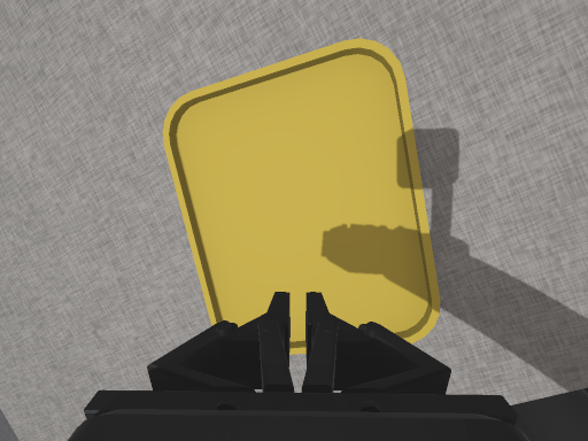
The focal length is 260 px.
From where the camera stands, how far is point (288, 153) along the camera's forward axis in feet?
0.877

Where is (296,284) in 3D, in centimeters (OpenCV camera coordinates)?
(0.3, 7.0, 28.7)

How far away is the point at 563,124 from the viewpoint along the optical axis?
0.730 feet

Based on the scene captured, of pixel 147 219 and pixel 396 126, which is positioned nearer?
pixel 396 126

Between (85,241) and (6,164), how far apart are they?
5.84 inches

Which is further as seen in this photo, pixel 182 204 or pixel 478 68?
pixel 182 204

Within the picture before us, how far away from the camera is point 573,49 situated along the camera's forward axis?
0.701 ft

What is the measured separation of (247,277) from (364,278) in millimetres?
129

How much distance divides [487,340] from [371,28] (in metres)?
0.322

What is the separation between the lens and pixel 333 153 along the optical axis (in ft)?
0.849

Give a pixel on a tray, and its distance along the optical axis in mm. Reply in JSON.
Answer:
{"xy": [307, 192], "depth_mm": 270}

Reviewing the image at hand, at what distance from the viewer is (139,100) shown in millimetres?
293

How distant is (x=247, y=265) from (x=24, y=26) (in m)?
0.384

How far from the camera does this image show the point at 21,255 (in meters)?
0.362

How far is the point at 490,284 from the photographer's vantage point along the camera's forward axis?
0.252m

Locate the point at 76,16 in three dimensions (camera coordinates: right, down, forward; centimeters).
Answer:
(-24.4, -22.9, 29.2)

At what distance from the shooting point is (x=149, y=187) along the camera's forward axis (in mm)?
307
